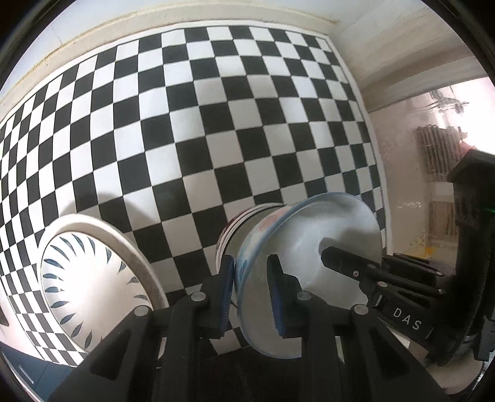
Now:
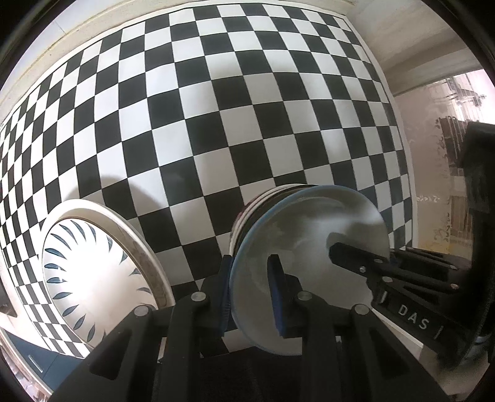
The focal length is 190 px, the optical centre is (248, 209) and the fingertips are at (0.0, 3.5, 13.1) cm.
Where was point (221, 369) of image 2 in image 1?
[212, 371]
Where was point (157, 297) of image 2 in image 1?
[153, 303]
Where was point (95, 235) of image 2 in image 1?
[94, 247]
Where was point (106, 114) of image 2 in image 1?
[101, 133]
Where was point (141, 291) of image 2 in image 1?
[138, 298]
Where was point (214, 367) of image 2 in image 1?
[207, 369]
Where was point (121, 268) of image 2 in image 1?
[119, 277]
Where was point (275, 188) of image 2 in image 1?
[256, 206]
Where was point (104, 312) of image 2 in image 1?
[100, 319]
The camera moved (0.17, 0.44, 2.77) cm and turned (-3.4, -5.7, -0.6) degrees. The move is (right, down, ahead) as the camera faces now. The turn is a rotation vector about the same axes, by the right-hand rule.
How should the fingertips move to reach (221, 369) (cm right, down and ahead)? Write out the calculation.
In image 1: (212, 371)
Lens distortion: too large to triangulate
Depth by eye ≈ 20.2 cm
Right of the camera ≈ -4.0 cm
Down from the camera ≈ 23.3 cm
From the fingertips = (right, down, depth) − fingertips = (-4.0, 23.3, 20.2) − (0.0, 3.5, 13.1) = (-4.0, 19.8, 7.1) cm
If I closed now, would that point be between the fingertips? no
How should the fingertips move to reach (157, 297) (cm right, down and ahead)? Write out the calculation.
In image 1: (153, 303)
Lens distortion: too large to triangulate
Depth by eye ≈ 14.2 cm
Right of the camera ≈ -8.1 cm
Down from the camera ≈ 7.8 cm
From the fingertips = (right, down, depth) − fingertips = (-8.1, 7.8, 14.2) − (0.0, 3.5, 13.1) = (-8.1, 4.3, 1.1) cm
If I closed now, would that point be between the fingertips? no
